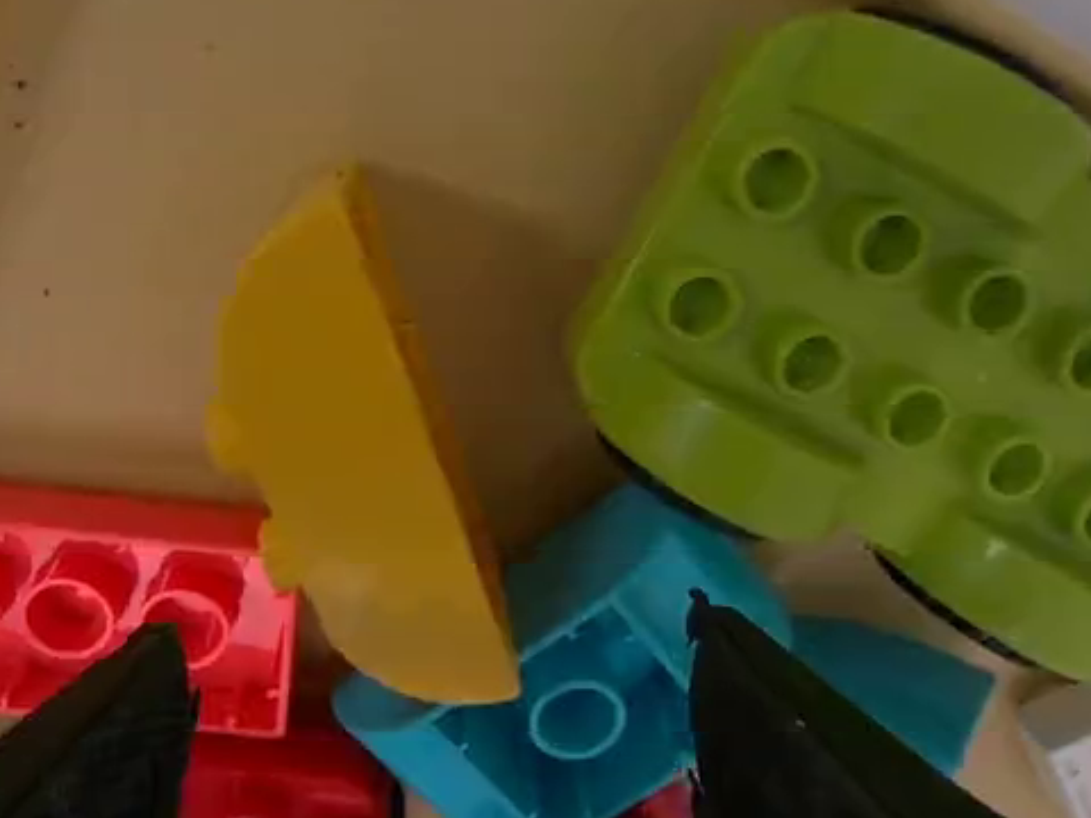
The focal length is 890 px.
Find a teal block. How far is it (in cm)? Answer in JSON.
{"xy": [601, 694], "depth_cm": 12.3}
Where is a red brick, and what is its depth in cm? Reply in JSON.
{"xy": [67, 582], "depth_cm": 12.1}
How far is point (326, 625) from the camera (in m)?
0.104
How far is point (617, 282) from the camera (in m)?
0.108
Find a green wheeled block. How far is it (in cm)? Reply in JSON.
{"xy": [873, 285], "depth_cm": 10.2}
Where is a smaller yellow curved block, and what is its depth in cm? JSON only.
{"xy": [362, 469], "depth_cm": 9.8}
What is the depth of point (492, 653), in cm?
10.6
